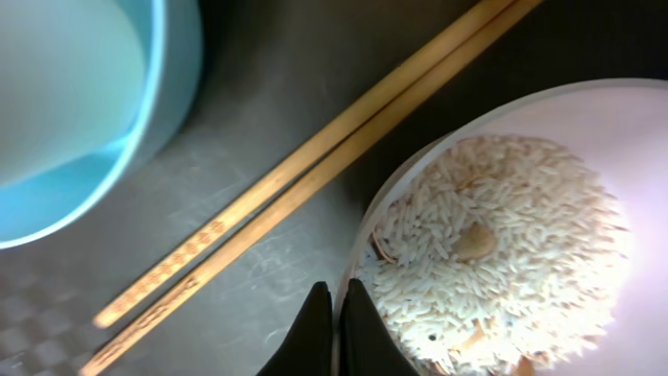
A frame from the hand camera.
Operator: How far from the camera would you say the surface at 299,189 is? Answer in cm. Leave out the unit.
Robot: 12.7
Operator: Farther one, the surface at 342,43 or the surface at 144,265?
Robot: surface at 144,265
Operator: How far is the surface at 582,188 from me, looking through this camera? Answer in cm. Leave out the unit.
Robot: 11.2
Operator: How far does the camera sit from the surface at 567,185? Answer in cm. Leave out the unit.
Robot: 11.1
Operator: What distance separates the surface at 299,189 from the surface at 47,209? Answer in cm. Leave out the unit.
Robot: 7.5
Operator: Can you measure the surface at 144,265 to the surface at 132,210? Answer in cm. Leave out the unit.
Robot: 2.4
